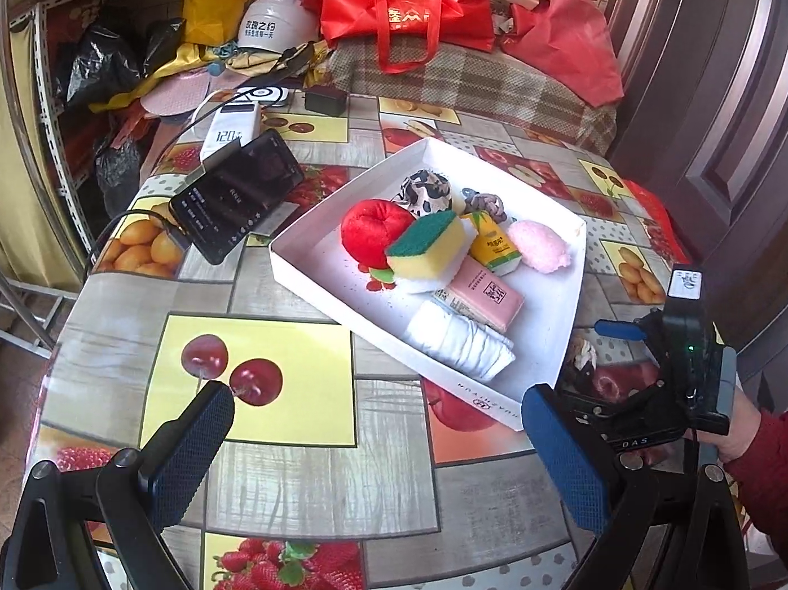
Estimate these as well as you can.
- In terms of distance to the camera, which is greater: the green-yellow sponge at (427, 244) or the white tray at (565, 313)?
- The white tray
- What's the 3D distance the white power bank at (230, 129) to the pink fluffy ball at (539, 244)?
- About 39.7 cm
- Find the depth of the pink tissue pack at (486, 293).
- About 29.3 cm
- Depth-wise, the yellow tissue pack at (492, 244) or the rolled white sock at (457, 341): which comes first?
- The rolled white sock
